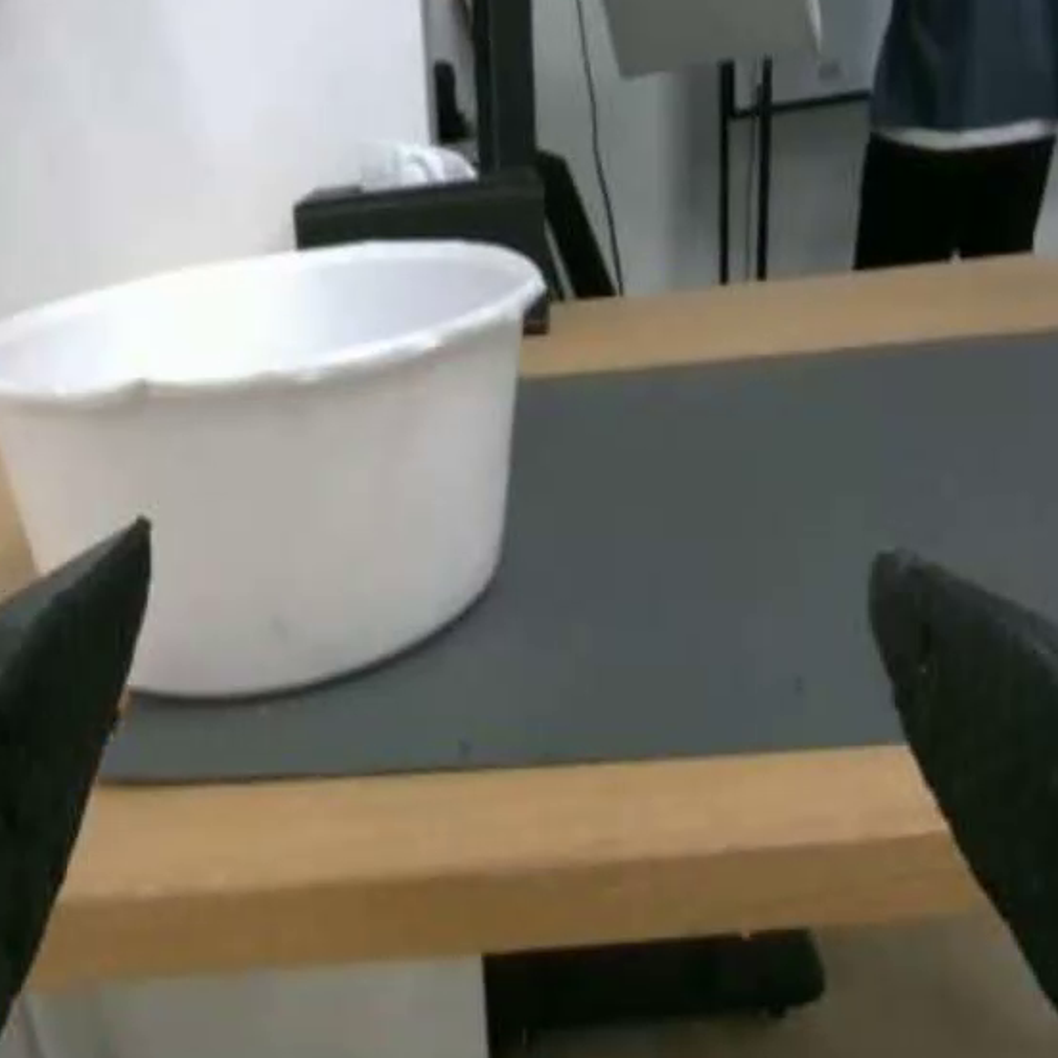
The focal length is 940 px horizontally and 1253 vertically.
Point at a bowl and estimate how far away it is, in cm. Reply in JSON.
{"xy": [263, 451], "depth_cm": 29.5}
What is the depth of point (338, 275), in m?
0.477
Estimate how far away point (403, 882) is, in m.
0.269
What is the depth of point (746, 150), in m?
2.762
